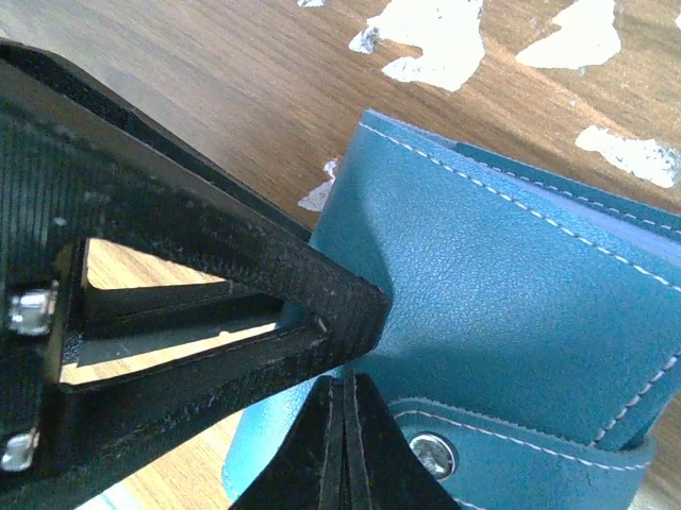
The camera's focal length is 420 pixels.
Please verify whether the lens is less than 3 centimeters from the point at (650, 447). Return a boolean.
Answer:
false
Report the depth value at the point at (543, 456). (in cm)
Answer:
7.5 centimeters
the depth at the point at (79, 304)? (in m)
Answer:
0.092 meters
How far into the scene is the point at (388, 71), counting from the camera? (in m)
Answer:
0.101 meters
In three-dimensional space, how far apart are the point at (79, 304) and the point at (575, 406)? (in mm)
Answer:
103 millimeters
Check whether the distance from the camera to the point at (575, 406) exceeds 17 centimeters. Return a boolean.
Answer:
false
